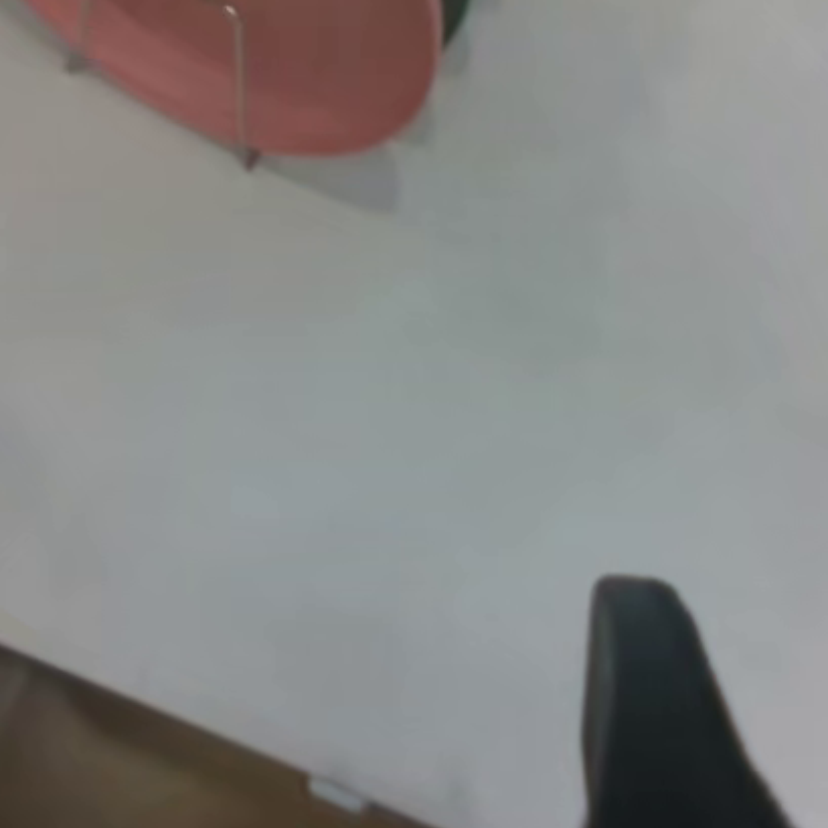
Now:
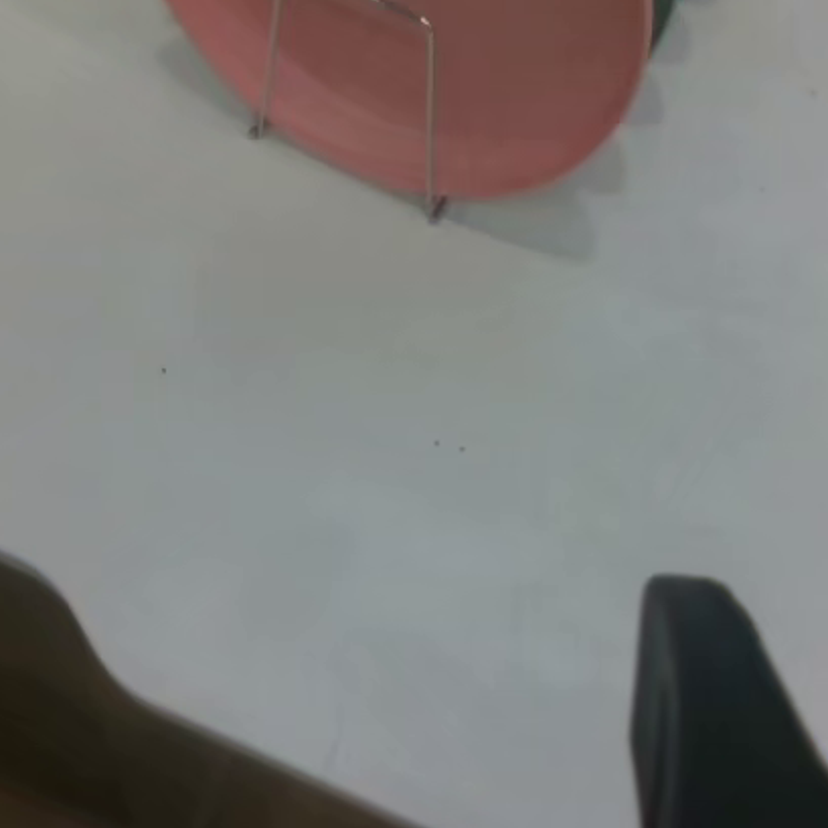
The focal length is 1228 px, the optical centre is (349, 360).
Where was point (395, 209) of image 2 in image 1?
[211, 156]
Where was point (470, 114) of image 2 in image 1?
[283, 74]
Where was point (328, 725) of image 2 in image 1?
[135, 659]
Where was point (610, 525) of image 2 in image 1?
[396, 472]
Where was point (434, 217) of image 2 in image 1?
[248, 166]
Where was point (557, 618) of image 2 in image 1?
[344, 558]
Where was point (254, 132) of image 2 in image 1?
[68, 67]
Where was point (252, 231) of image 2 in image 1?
[68, 176]
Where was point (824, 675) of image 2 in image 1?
[568, 604]
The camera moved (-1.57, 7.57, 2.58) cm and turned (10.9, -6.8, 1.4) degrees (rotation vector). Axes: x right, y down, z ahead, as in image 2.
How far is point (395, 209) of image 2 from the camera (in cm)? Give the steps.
Same point in image 1: (211, 156)
Lens distortion: small
Without the rotation = (211, 156) rotated by (-10.9, 6.8, -1.4) degrees = (357, 394)
Shift in y = 394 - 209 = 185 px
Pixels from centre = 394 - 360 = 34 px
Depth = (focal length · move down - pixels from centre · move ahead) / shift = (1228 · 7.57 - 34 · 2.58) / 185 = (9295.96 - 87.72) / 185 = 9208.24 / 185 = 49.8 cm
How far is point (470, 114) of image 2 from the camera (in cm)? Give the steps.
Same point in image 1: (283, 74)
Lens distortion: small
Without the rotation = (283, 74) rotated by (-10.9, 6.8, -1.4) degrees = (425, 313)
Shift in y = 313 - 114 = 199 px
Pixels from centre = 313 - 360 = -47 px
Depth = (focal length · move down - pixels from centre · move ahead) / shift = (1228 · 7.57 - (-47) · 2.58) / 199 = (9295.96 - (-121.26)) / 199 = 9417.22 / 199 = 47.3 cm
